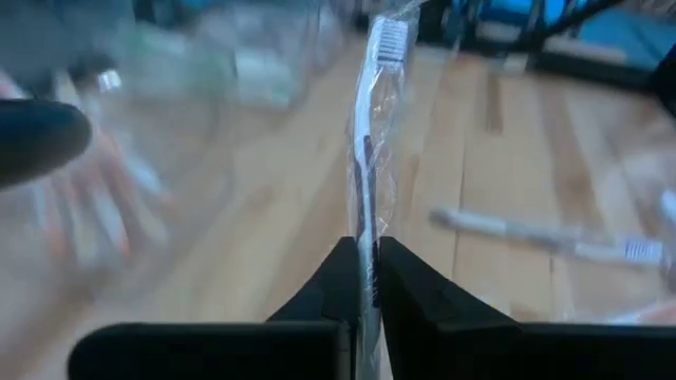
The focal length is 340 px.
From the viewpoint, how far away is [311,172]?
324 mm

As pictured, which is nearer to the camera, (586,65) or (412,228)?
(412,228)

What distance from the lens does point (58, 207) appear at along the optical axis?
258 millimetres

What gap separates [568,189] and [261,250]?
30.6 centimetres

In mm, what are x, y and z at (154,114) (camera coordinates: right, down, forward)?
(-199, -84, 364)

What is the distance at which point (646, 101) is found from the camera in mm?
499

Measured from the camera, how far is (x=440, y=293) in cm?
6.9

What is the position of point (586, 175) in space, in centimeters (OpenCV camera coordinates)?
(26.2, -1.9, 36.1)

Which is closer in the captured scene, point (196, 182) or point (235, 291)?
point (235, 291)

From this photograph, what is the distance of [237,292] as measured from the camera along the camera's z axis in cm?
23.1

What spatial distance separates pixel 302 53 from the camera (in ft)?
1.597

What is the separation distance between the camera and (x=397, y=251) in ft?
0.308

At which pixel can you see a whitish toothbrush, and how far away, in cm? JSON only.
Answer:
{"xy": [364, 137], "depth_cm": 11.3}

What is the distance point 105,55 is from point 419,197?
391 millimetres

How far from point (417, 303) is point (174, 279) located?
21.5 cm

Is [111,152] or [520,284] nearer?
[520,284]

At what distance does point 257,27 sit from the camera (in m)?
0.504

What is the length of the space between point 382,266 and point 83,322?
0.214m
